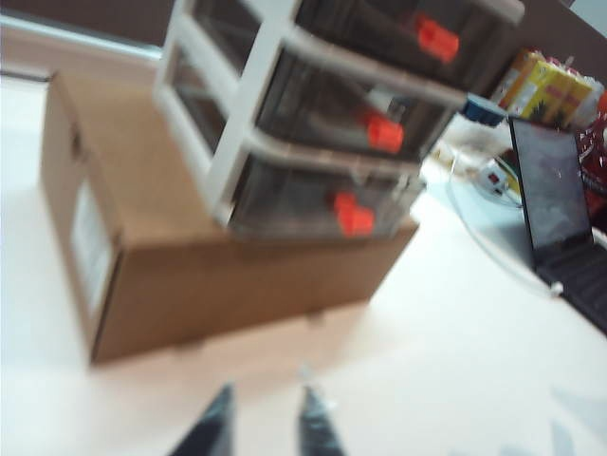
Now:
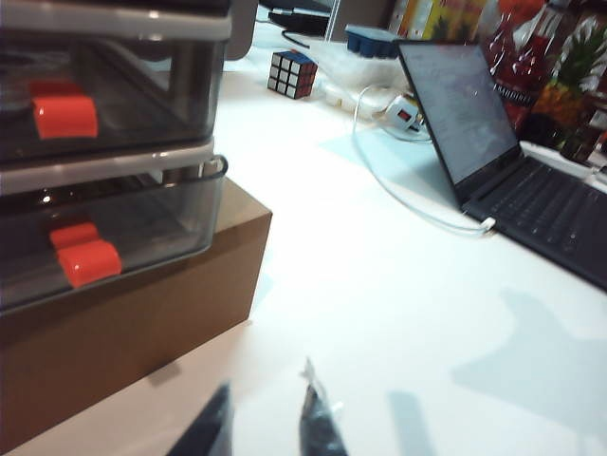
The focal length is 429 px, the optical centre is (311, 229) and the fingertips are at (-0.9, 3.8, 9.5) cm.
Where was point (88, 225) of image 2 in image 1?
[350, 200]
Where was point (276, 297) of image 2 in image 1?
[388, 293]
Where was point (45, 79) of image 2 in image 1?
[371, 109]
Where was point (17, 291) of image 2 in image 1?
[306, 226]
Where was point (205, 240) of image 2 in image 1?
[391, 231]
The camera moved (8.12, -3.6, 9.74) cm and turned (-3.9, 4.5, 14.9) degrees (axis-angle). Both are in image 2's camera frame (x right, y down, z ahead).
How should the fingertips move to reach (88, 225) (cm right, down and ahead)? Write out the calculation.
In image 1: (350, 200)
Lens distortion: small
With the camera's turn undone = (350, 200) rotated by (3.9, -4.5, -14.9) degrees = (304, 166)
Shift in x = 304 − 88 = 216 px
Pixels from centre = 304 − 311 = -7 px
Depth = (focal length × move right − pixels from centre × move ahead) / shift = (429 × 8.12 − (-7) × 9.74) / 216 = (3483.48 − (-68.18)) / 216 = 3551.66 / 216 = 16.4 cm
Right of the camera = (x − centre x) × depth / focal length = (88 − 311) × 16.4 / 429 = -8.5 cm
Down from the camera = (y − centre y) × depth / focal length = (225 − 229) × 16.4 / 429 = -0.2 cm
Offset = (right, down, depth) − fingertips = (-8.5, -0.2, 16.4) − (-0.9, 3.8, 9.5) = (-7.6, -4.0, 6.9) cm
Between the fingers? no
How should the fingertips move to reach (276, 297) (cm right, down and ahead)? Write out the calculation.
In image 1: (388, 293)
Lens distortion: small
With the camera's turn undone = (388, 293) rotated by (3.9, -4.5, -14.9) degrees = (363, 246)
Shift in x = 363 − 276 = 87 px
Pixels from centre = 363 − 311 = 52 px
Depth = (focal length × move right − pixels from centre × move ahead) / shift = (429 × 8.12 − 52 × 9.74) / 87 = (3483.48 − 506.48) / 87 = 2977 / 87 = 34.2 cm
Right of the camera = (x − centre x) × depth / focal length = (276 − 311) × 34.2 / 429 = -2.8 cm
Down from the camera = (y − centre y) × depth / focal length = (297 − 229) × 34.2 / 429 = 5.4 cm
Offset = (right, down, depth) − fingertips = (-2.8, 5.4, 34.2) − (-0.9, 3.8, 9.5) = (-1.9, 1.6, 24.7) cm
Between the fingers? no
